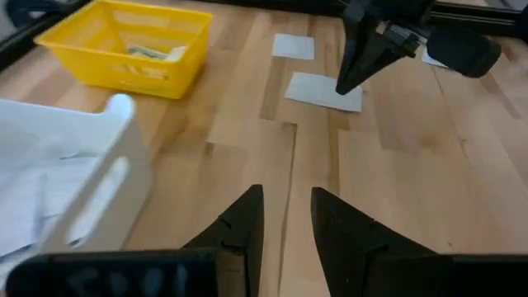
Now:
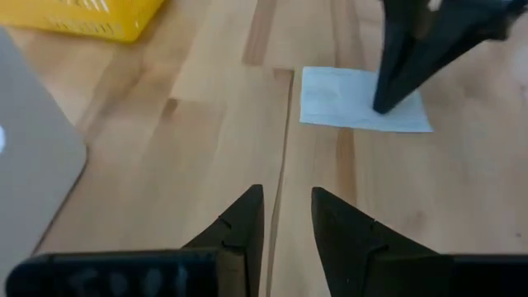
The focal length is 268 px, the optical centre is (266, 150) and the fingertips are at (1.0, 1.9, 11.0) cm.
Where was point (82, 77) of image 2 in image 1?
[144, 125]
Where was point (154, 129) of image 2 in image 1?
[198, 165]
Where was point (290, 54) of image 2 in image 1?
[295, 113]
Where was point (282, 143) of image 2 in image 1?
[288, 178]
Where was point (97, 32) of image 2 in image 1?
[154, 92]
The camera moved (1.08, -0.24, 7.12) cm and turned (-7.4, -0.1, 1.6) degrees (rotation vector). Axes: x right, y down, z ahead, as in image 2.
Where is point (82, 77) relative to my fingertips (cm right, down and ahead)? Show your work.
Same point in image 1: (144, 125)
Lens distortion: small
With the camera's turn undone = (144, 125) rotated by (7.4, 0.1, -1.6) degrees = (141, 93)
Disparity in x = 141 - 82 = 59 px
Pixels from centre = 141 - 266 = -125 px
Depth = (focal length · move right - pixels from centre · move ahead) / disparity = (268 · 1.08 - (-125) · 7.12) / 59 = (289.44 - (-890)) / 59 = 1179.44 / 59 = 20.0 cm
Right of the camera ≈ -13.9 cm
Down from the camera ≈ -5.6 cm
Offset = (right, down, depth) - fingertips = (-13.9, -5.6, 20.0) - (1.0, 1.9, 11.0) = (-14.9, -7.5, 9.0) cm
Between the fingers? no
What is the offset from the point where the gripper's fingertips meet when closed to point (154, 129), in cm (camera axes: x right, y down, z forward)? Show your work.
Same point in image 1: (198, 165)
Lens distortion: small
With the camera's turn undone = (198, 165) rotated by (7.4, 0.1, -1.6) degrees = (198, 132)
Disparity in x = 198 - 154 = 44 px
Pixels from centre = 198 - 266 = -68 px
Depth = (focal length · move right - pixels from centre · move ahead) / disparity = (268 · 1.08 - (-68) · 7.12) / 44 = (289.44 - (-484.16)) / 44 = 773.6 / 44 = 17.6 cm
Right of the camera = (x - centre x) · depth / focal length = (154 - 266) · 17.6 / 268 = -7.4 cm
Down from the camera = (y - centre y) · depth / focal length = (129 - 150) · 17.6 / 268 = -1.4 cm
Offset = (right, down, depth) - fingertips = (-7.4, -1.4, 17.6) - (1.0, 1.9, 11.0) = (-8.4, -3.3, 6.6) cm
Between the fingers? no
